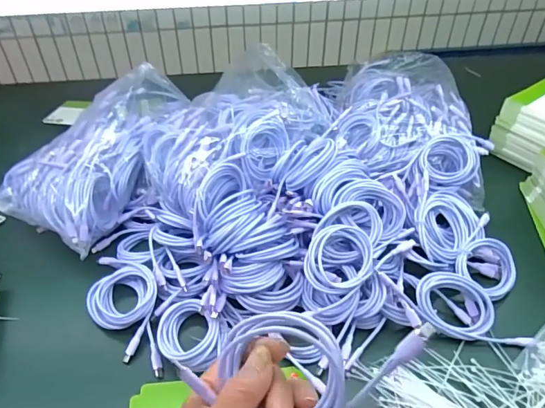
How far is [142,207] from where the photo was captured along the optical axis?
60.3cm

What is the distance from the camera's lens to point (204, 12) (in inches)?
28.13

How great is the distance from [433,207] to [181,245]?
34.5 centimetres

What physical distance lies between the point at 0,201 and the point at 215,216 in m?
0.34

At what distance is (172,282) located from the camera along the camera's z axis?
20.97 inches

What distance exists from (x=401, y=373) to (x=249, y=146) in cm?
35.4

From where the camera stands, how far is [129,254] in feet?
1.84

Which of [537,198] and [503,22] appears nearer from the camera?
[537,198]

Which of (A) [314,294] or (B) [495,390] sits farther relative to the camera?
(A) [314,294]

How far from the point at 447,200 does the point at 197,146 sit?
1.145ft

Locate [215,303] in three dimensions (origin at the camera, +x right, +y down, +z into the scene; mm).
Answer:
(-67, 117, 482)

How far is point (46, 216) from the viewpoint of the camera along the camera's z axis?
54.4 cm

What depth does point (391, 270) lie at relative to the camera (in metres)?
0.54

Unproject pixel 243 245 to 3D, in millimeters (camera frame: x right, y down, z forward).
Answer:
(-36, 51, 511)

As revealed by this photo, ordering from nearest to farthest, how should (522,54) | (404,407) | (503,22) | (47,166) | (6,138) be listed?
1. (404,407)
2. (47,166)
3. (6,138)
4. (522,54)
5. (503,22)

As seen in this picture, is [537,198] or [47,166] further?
[537,198]

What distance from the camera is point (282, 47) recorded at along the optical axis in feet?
2.59

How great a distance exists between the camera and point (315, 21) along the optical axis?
2.527ft

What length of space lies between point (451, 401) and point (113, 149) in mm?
529

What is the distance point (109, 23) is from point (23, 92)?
251mm

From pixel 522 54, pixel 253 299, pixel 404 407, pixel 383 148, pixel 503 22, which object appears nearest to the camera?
pixel 404 407

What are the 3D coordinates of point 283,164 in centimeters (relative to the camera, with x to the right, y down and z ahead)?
(1.5, -5.6, 58.5)

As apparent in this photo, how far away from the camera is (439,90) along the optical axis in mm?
752
